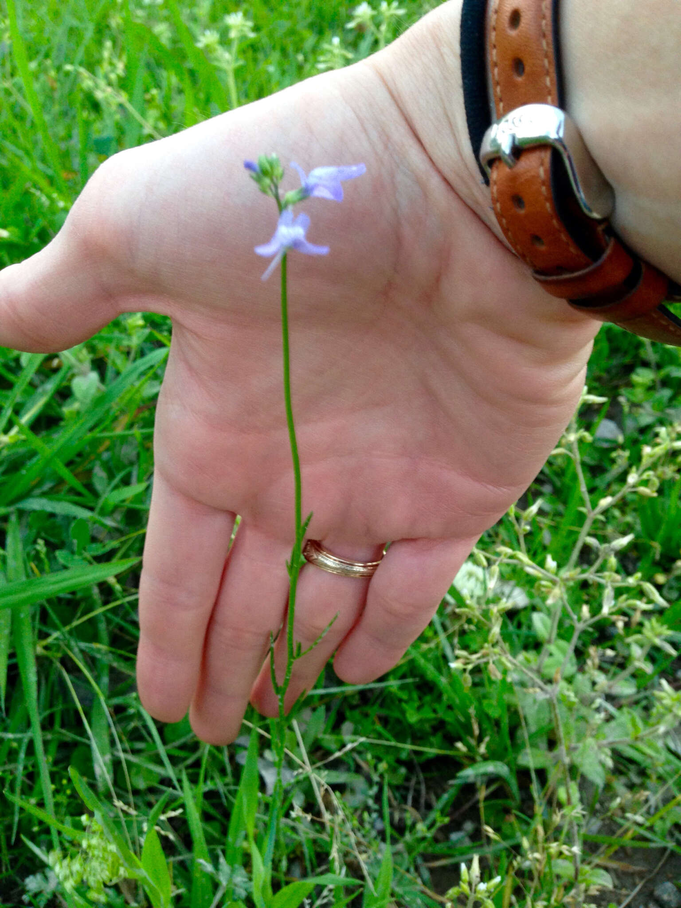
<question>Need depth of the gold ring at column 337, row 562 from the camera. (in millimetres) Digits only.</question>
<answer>310</answer>
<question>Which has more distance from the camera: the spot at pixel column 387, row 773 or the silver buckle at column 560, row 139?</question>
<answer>spot at pixel column 387, row 773</answer>
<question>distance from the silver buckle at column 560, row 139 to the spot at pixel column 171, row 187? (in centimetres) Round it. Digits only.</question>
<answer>8</answer>
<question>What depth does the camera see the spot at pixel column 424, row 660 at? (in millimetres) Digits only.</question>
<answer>322</answer>
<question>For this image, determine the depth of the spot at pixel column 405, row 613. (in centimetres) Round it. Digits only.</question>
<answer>31</answer>
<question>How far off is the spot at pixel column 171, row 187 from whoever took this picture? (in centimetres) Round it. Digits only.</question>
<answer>26</answer>
